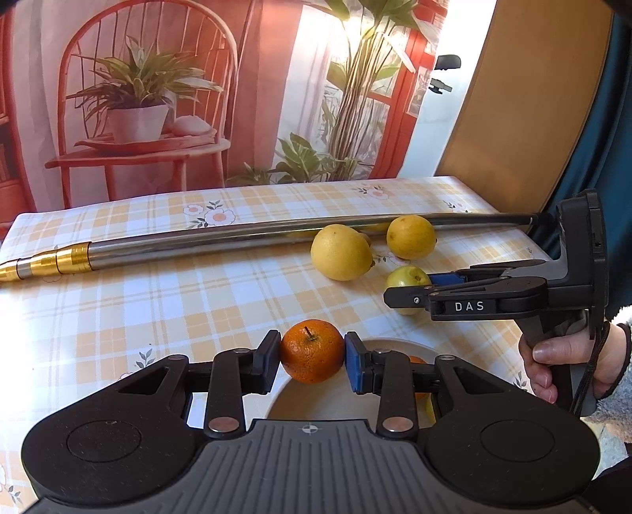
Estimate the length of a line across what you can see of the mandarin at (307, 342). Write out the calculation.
Actual span ~ 3.1 cm
Edges: (298, 323), (326, 379)
Span in the image = sqrt((326 - 298)**2 + (379 - 323)**2) = 63 px
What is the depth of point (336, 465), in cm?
4.7
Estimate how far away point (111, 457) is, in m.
0.041
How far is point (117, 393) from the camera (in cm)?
6.3
